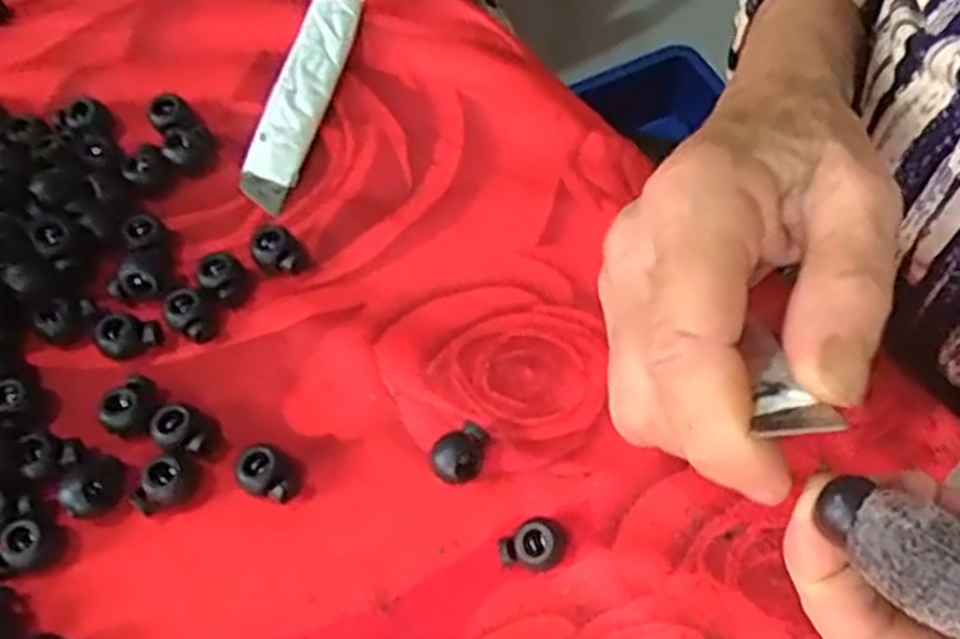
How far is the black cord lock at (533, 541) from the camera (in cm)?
24.5
